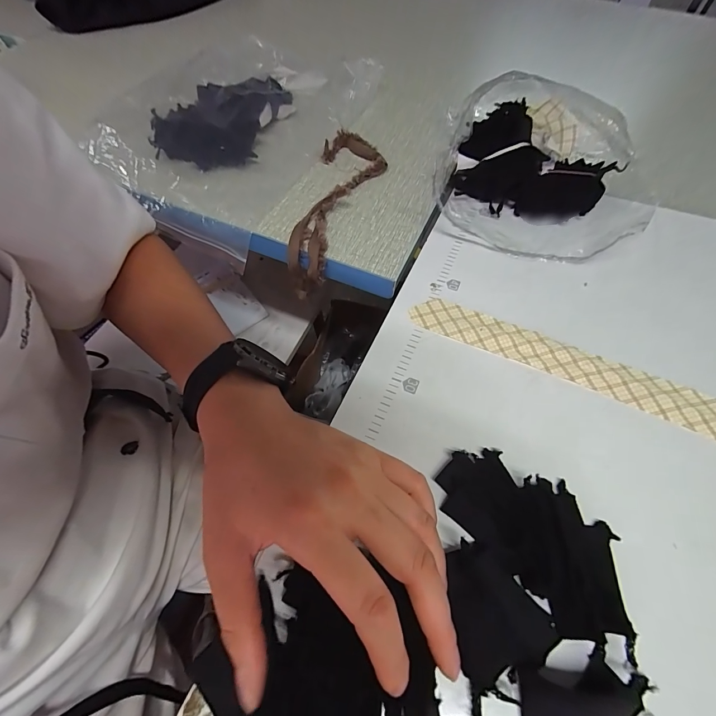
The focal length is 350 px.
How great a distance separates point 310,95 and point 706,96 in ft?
3.590

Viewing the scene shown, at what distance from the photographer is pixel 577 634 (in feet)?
0.514

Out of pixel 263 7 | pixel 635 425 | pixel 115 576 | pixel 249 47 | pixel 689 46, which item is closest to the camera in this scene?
pixel 635 425

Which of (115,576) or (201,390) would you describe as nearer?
(201,390)

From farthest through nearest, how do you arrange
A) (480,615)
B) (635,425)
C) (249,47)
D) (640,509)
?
(249,47) → (635,425) → (640,509) → (480,615)

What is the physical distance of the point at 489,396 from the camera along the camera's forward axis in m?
0.230

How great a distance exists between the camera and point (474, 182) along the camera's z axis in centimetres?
32.8

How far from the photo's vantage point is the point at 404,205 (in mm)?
336

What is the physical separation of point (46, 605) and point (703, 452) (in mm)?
439

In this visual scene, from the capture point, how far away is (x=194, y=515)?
0.342m

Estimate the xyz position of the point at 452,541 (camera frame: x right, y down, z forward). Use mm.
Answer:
(51, 98, 187)

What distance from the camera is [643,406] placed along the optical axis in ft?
0.729

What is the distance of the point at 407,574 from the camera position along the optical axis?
0.143m

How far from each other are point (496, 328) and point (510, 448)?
8.9 cm

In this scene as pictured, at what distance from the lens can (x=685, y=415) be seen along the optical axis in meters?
0.218

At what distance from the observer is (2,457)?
19.0 centimetres

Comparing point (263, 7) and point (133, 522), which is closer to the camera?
point (133, 522)

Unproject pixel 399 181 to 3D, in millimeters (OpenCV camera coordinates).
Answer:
(43, -183, 360)

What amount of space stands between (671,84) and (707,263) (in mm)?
923

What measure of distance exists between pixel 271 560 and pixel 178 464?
21.7 centimetres

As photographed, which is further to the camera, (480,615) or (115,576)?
(115,576)

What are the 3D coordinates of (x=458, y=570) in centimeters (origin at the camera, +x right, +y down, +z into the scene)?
(5.0, 10.5, 17.2)

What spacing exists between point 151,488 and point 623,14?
1.054 m
